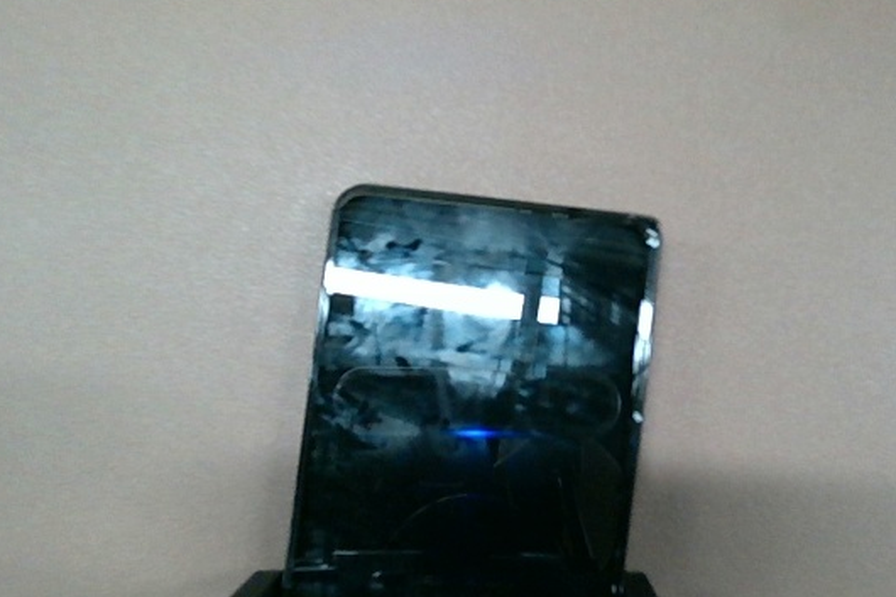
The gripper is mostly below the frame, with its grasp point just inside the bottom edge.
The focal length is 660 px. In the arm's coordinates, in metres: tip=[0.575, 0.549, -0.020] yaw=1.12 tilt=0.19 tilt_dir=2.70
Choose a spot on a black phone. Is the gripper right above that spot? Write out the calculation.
Black phone: at (484, 345)
Going straight down, the gripper lands at: (454, 593)
Gap right in the image ≈ 0.009 m
Gap up in the image ≈ 0.060 m
Image right, in the arm's axes = (cos(yaw), sin(yaw)) = (cos(1.12), sin(1.12)) = (0.436, 0.900)
Image up, in the arm's axes = (-sin(yaw), cos(yaw)) = (-0.900, 0.436)
Move = gap right · image right + gap up · image up = 0.009 · (0.436, 0.900) + 0.060 · (-0.900, 0.436) = (-0.050, 0.034) m
Target = tip + move = (0.575, 0.549) + (-0.050, 0.034) = (0.525, 0.583) m
Distance to move = √((-0.050)² + 0.034²) = 0.060 m
Lined up (within 0.02 m)? 0.060 ≥ 0.02, so no
